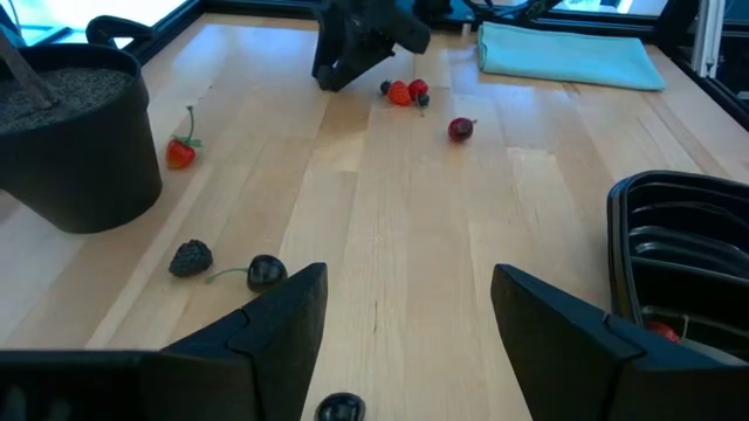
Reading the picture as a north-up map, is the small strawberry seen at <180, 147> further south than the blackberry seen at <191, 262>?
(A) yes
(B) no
B
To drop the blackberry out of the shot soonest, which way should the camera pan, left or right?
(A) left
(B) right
B
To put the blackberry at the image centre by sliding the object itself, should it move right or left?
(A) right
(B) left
A
